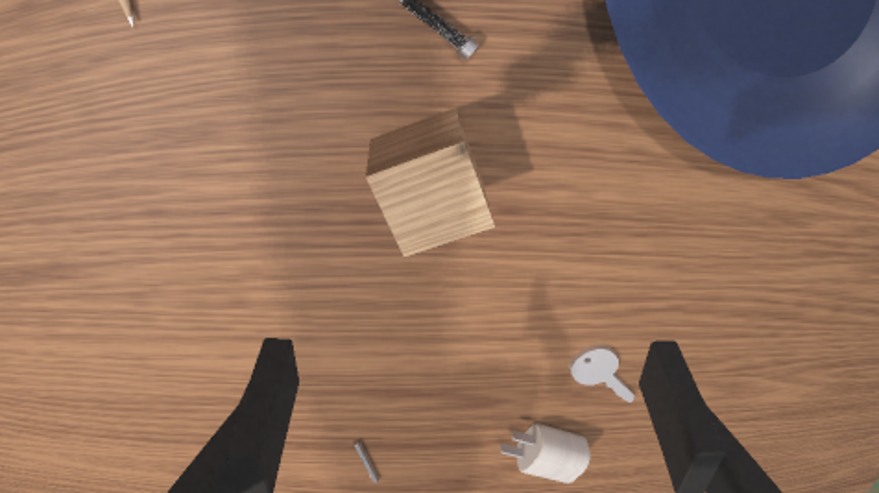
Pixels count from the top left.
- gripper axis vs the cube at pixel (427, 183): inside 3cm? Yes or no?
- yes
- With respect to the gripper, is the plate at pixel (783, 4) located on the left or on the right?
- right
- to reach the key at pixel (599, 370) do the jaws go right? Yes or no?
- yes
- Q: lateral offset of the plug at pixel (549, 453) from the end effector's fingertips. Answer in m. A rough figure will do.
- right: 0.06m
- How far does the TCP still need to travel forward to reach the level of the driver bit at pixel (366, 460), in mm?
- 126mm
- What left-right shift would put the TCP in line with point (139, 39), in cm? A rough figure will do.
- left: 12cm
